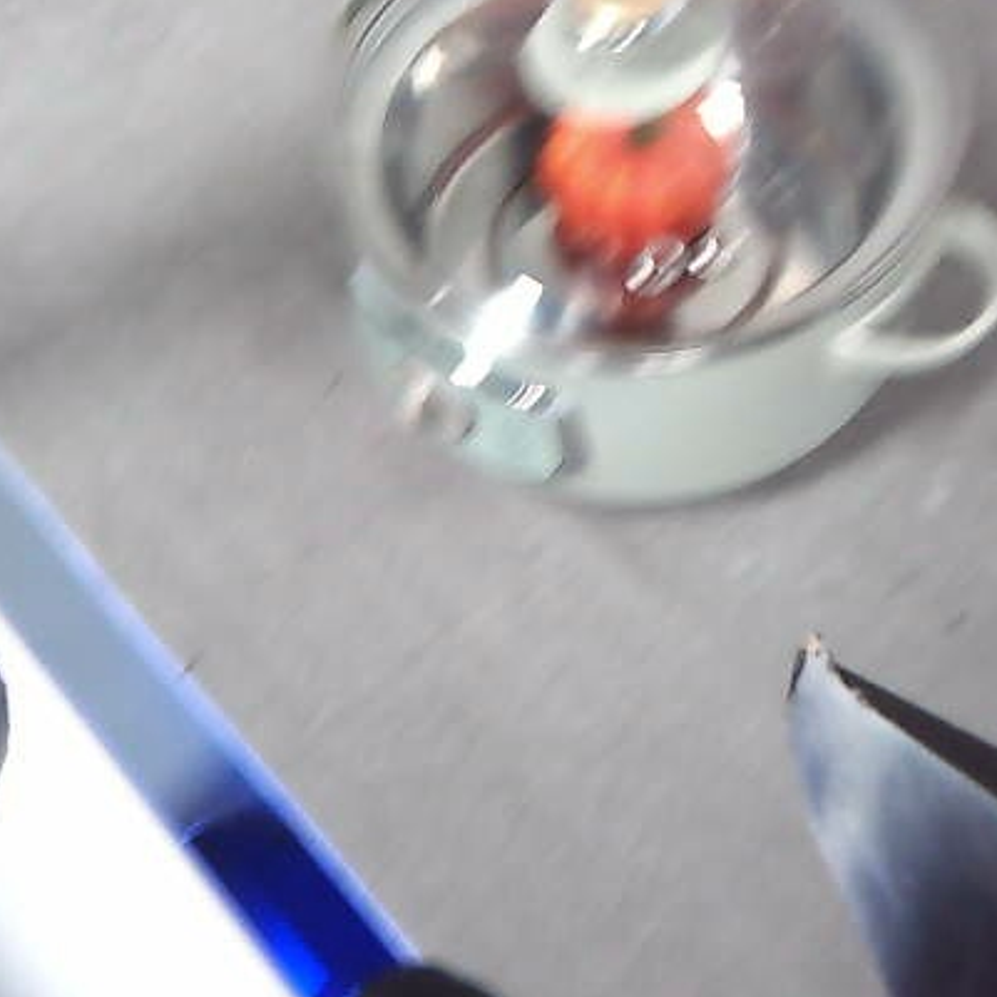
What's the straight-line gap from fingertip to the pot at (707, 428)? Roughly 316 mm.
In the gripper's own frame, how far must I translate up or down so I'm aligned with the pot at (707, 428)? Down 70 mm.
